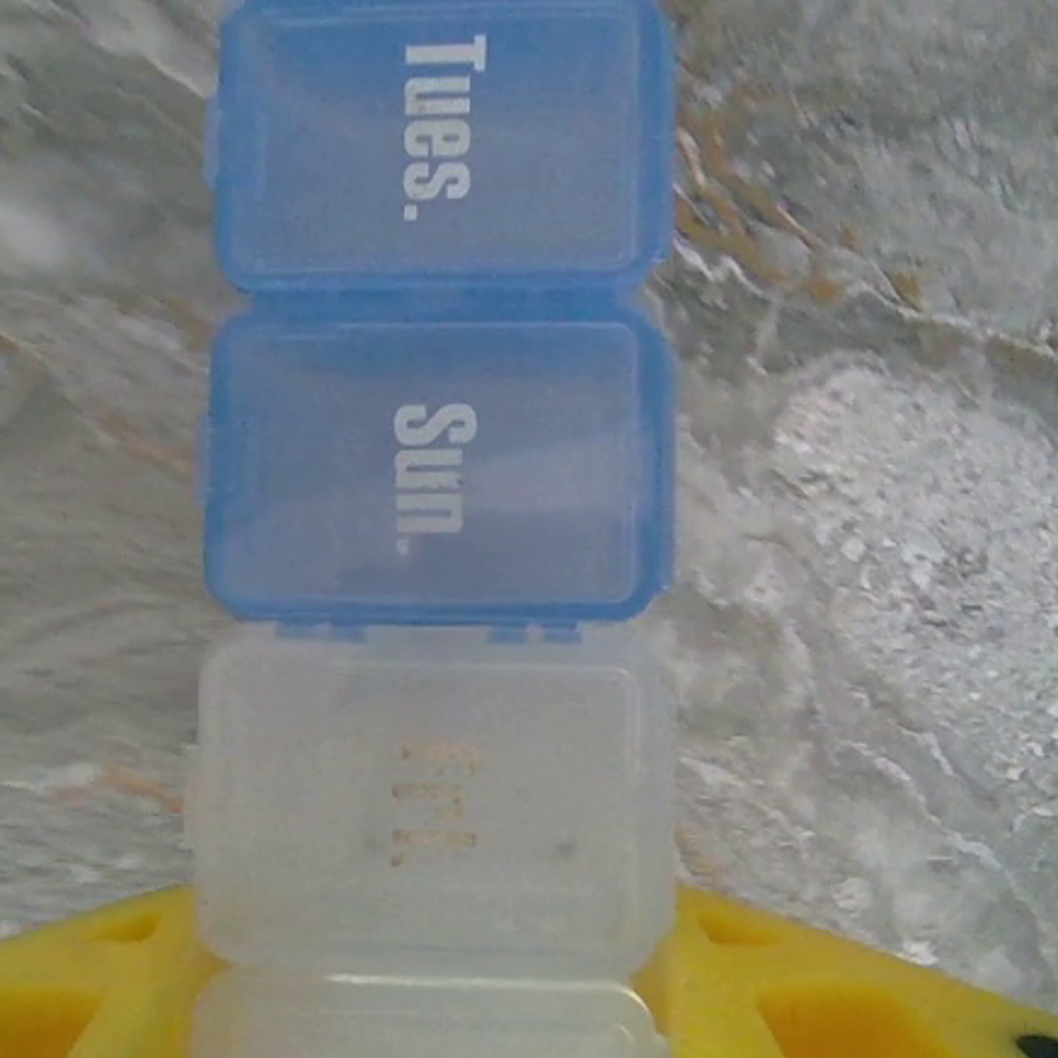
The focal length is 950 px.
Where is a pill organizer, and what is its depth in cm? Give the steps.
Pixel: (424, 800)
Endpoints: (190, 802), (669, 802)
Span in pixels = 669 − 190 = 479 px
True span ≈ 3.9 cm
Distance from the camera = focal length × true span ÷ span in pixels = 950 × 3.9 ÷ 479 = 7.7 cm
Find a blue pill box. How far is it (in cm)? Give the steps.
Pixel: (461, 144)
Endpoints: (214, 146), (671, 146)
Span in pixels = 671 − 214 = 457 px
True span ≈ 3.9 cm
Distance from the camera = focal length × true span ÷ span in pixels = 950 × 3.9 ÷ 457 = 8.1 cm
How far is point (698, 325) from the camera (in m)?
0.159
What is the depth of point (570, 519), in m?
0.074
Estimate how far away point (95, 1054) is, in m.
0.061
